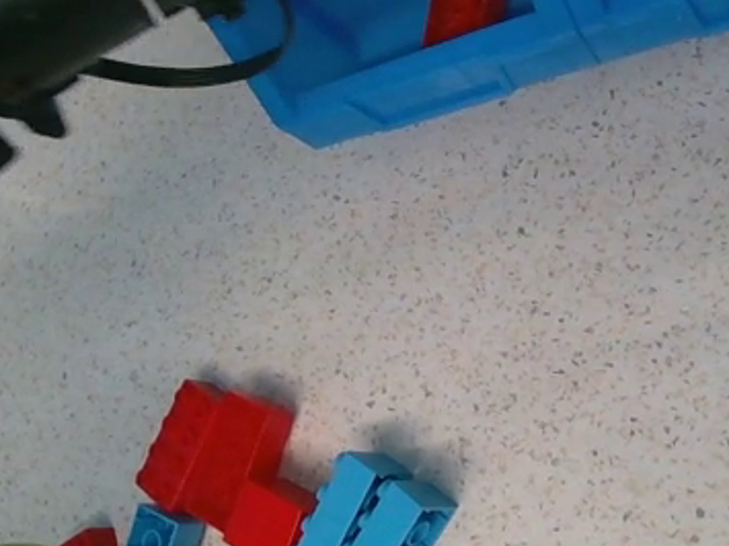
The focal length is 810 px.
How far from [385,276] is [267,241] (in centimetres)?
8.3

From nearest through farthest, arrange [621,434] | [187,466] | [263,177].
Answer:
[621,434], [187,466], [263,177]

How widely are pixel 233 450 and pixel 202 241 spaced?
13.7 cm

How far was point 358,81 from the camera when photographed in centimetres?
37.1

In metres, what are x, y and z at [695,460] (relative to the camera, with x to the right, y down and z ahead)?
(0.129, 0.073, 0.301)

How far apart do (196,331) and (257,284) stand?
0.05m

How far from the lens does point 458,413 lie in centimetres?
36.4

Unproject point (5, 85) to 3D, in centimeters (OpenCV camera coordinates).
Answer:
(-9.6, -5.1, 22.7)

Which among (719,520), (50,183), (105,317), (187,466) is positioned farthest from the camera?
(50,183)

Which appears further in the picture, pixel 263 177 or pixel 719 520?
pixel 263 177

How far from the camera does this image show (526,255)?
1.191ft

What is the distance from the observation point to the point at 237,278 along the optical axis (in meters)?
0.46

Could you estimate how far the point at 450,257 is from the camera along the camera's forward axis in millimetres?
386

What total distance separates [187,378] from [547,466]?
0.664 ft

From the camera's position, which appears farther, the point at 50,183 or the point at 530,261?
the point at 50,183

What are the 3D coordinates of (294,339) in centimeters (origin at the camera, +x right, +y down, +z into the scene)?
(-3.6, 3.5, 42.8)

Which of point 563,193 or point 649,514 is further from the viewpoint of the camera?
point 563,193

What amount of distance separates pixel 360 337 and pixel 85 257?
0.23 metres

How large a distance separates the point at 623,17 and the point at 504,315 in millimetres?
137

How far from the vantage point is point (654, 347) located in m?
0.32

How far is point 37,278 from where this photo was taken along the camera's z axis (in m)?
0.57

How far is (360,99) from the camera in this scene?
372 mm

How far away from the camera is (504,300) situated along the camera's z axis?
1.194ft
